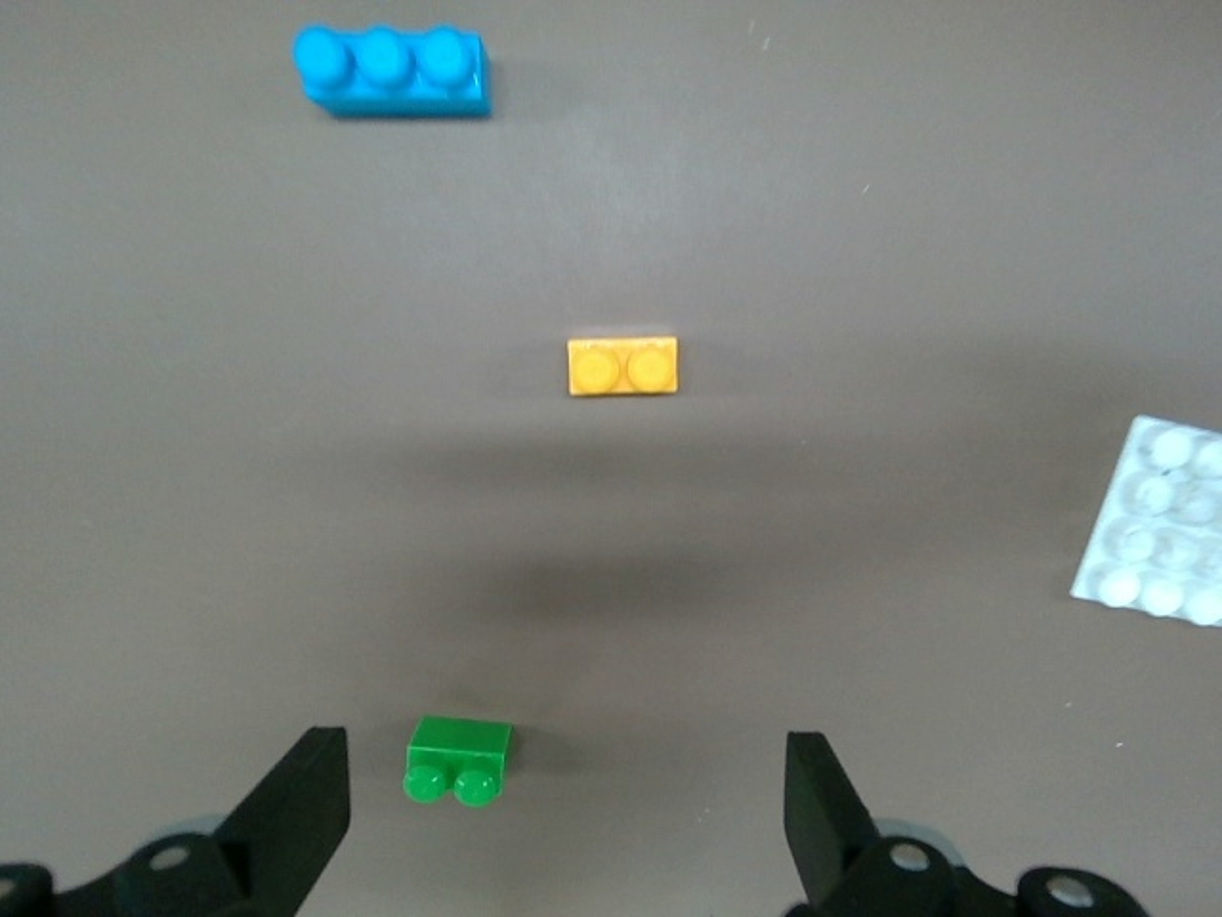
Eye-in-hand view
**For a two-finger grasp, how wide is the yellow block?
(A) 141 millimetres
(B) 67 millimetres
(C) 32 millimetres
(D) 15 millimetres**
(C)

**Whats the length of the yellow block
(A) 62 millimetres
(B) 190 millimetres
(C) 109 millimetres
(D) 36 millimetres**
(A)

